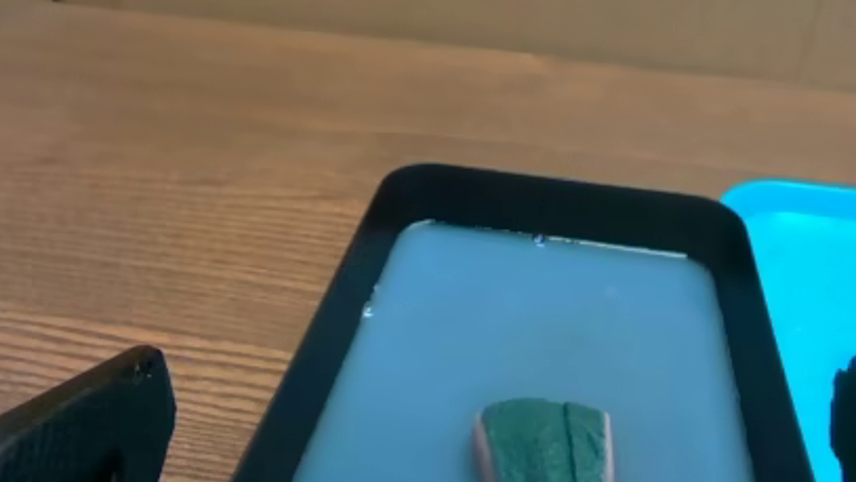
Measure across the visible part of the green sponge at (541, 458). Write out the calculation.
Real size ≈ 4.8 cm
Endpoints: (478, 458), (613, 458)
Size in pixels = 613 - 478 = 135 px
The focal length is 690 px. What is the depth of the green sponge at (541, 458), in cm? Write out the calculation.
Depth = focal length × real size / size in pixels = 690 × 4.8 / 135 = 24.5 cm
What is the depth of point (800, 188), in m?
0.422
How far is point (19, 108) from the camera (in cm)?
48.4
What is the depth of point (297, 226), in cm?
38.6
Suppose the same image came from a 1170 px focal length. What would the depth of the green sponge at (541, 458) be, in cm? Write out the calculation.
Depth = focal length × real size / size in pixels = 1170 × 4.8 / 135 = 41.6 cm
